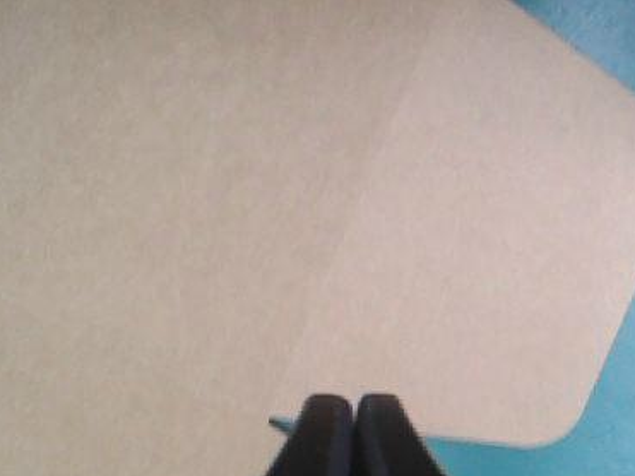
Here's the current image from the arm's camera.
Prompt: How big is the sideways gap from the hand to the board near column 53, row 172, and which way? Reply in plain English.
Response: The sideways correction needed to align the end effector with the board near column 53, row 172 is 11.1 cm to the left.

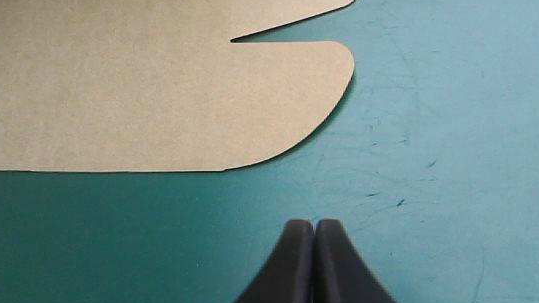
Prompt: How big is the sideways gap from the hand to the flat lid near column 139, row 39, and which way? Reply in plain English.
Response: The sideways correction needed to align the end effector with the flat lid near column 139, row 39 is 13.1 cm to the left.

